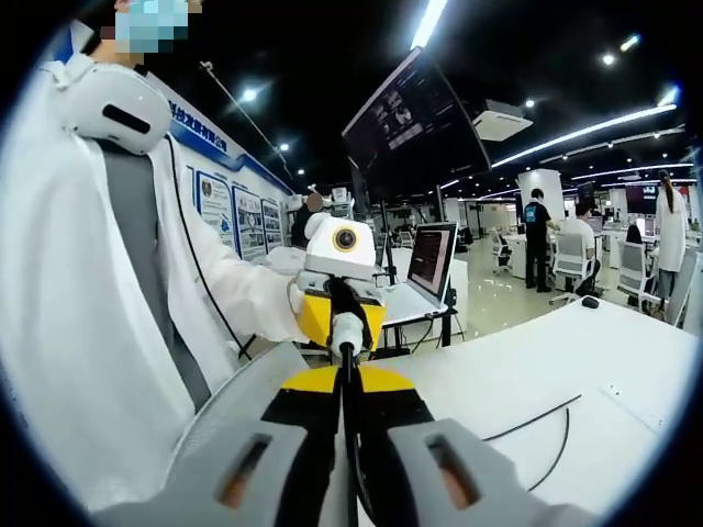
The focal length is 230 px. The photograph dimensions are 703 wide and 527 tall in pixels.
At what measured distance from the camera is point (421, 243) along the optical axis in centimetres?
82.7

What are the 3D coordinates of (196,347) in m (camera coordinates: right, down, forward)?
(-0.190, 0.101, 0.225)

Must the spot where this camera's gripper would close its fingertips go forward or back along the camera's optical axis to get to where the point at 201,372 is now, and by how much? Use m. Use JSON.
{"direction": "forward", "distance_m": 0.089}

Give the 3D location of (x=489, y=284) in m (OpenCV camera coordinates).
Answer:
(2.330, 0.337, 3.415)

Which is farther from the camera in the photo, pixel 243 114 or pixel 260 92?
pixel 243 114

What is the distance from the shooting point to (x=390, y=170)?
2.474 feet

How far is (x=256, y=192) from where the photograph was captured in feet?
10.107

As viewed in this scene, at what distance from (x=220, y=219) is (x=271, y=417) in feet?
8.154

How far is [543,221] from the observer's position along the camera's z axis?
2.434 meters

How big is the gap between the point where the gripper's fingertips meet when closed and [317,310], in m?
0.071

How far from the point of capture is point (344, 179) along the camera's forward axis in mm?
4553

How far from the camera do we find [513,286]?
312.8cm

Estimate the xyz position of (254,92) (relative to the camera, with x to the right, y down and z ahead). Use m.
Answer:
(-1.102, -1.957, 1.919)

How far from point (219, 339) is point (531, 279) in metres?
3.897

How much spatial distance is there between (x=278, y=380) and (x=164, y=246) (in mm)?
249

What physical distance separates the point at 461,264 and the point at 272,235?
2.858 m

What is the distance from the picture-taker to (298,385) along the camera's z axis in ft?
0.280

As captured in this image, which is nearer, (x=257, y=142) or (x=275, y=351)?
(x=275, y=351)

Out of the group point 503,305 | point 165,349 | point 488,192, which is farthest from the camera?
point 488,192

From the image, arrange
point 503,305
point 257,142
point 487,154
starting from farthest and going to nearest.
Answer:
point 257,142
point 503,305
point 487,154

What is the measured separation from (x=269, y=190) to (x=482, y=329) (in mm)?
3722

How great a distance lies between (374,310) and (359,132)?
2.634 ft

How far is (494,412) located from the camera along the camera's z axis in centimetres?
33.8

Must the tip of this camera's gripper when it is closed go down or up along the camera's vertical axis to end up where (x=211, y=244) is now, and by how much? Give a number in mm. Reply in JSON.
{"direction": "up", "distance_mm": 98}

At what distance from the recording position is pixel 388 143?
2.240 ft

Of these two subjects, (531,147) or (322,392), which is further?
(531,147)

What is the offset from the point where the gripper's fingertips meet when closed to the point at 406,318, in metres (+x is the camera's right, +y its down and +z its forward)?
(0.145, 0.083, 0.472)
